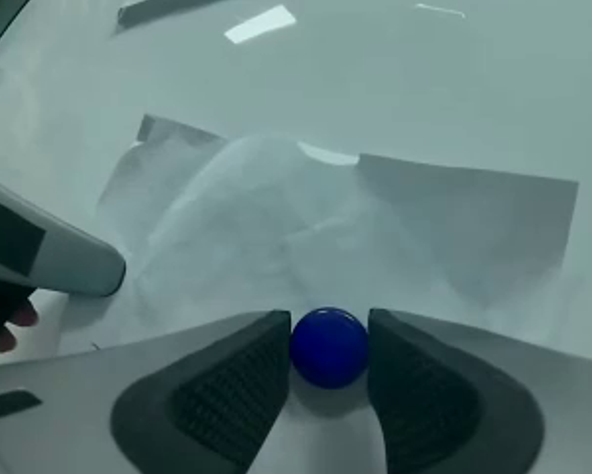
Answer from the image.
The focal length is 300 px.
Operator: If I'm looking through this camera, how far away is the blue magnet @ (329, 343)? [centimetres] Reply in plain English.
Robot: 11 centimeters.
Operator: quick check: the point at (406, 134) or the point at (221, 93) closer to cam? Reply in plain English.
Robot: The point at (406, 134) is the nearer one.
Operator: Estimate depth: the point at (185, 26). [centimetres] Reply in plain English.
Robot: Roughly 18 centimeters.
